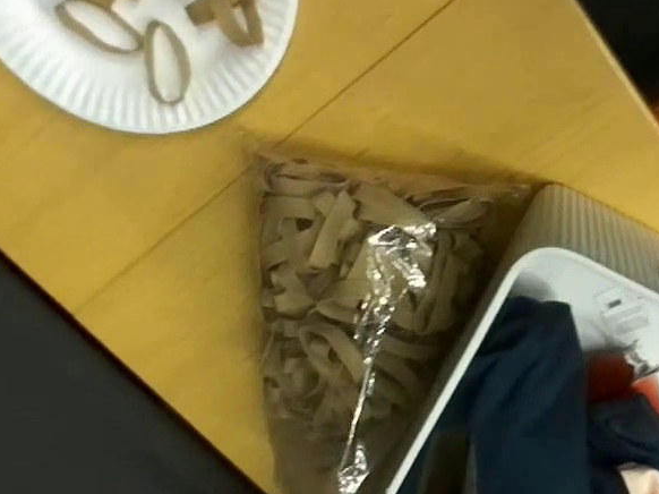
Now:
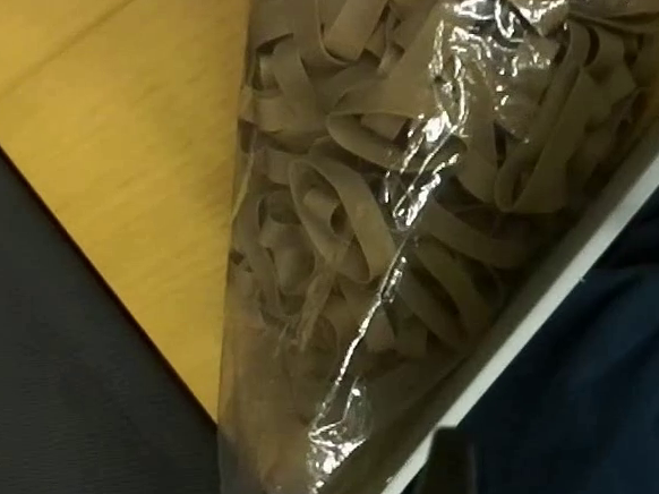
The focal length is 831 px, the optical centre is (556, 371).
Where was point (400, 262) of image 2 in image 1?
[371, 375]
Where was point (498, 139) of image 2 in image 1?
[411, 299]
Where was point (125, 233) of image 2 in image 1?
[179, 373]
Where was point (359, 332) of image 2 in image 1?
[355, 415]
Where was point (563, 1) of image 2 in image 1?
[431, 224]
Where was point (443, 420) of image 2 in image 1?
[410, 453]
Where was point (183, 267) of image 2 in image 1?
[221, 388]
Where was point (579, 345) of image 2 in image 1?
[476, 400]
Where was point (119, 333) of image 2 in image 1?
[183, 437]
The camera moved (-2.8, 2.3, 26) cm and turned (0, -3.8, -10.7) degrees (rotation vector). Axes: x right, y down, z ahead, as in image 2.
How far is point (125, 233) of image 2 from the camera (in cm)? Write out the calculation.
Same point in image 1: (179, 373)
Lens distortion: small
Without the rotation = (179, 373) rotated by (0, 3.8, 10.7) degrees = (249, 310)
Shift in x = 249 − 125 = 124 px
Pixels from centre = 249 − 556 = -307 px
Depth = (focal length × move right − pixels from centre × move ahead) / shift = (831 × (-2.8) − (-307) × 26) / 124 = (-2326.8 − (-7982)) / 124 = 5655.2 / 124 = 45.6 cm
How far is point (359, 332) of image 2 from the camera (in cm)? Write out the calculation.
Same point in image 1: (355, 415)
Lens distortion: small
Without the rotation = (355, 415) rotated by (0, 3.8, 10.7) degrees = (408, 382)
Shift in y = 382 − 332 = 50 px
Pixels from centre = 382 − 371 = 11 px
Depth = (focal length × move down − pixels from centre × move ahead) / shift = (831 × 2.3 − 11 × 26) / 50 = (1911.3 − 286) / 50 = 1625.3 / 50 = 32.5 cm
